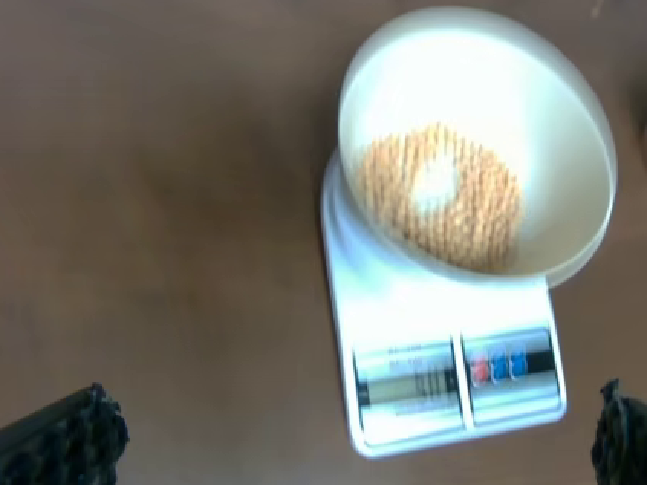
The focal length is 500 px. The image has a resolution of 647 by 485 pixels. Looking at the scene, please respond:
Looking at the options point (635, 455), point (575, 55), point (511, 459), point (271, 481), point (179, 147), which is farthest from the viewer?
point (575, 55)

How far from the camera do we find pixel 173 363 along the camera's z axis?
0.31 metres

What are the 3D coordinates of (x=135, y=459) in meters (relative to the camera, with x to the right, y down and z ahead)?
(-0.105, 0.122, 0.286)

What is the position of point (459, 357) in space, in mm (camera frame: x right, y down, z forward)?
(89, 75, 316)

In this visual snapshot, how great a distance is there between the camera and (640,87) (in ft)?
1.50

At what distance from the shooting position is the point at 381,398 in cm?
30.2

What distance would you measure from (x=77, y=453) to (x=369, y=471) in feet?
0.82

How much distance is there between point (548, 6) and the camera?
0.47 meters

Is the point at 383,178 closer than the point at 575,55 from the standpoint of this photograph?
Yes

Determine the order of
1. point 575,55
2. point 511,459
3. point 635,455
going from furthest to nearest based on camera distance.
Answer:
point 575,55 → point 511,459 → point 635,455

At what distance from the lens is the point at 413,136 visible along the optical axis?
0.34m

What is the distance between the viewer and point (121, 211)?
1.087ft

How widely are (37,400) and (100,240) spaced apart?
9.8cm

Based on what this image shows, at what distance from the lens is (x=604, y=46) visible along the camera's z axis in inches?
18.38

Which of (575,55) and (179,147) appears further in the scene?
(575,55)

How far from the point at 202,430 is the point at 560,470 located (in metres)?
0.24

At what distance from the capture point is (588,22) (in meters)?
0.47

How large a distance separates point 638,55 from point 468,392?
1.288 ft

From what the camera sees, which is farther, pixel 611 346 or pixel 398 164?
pixel 611 346

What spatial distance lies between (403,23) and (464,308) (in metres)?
0.26

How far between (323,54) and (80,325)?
10.46 inches

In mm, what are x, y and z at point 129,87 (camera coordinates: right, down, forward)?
(-136, -109, 363)

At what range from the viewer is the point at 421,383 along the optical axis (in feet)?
1.01
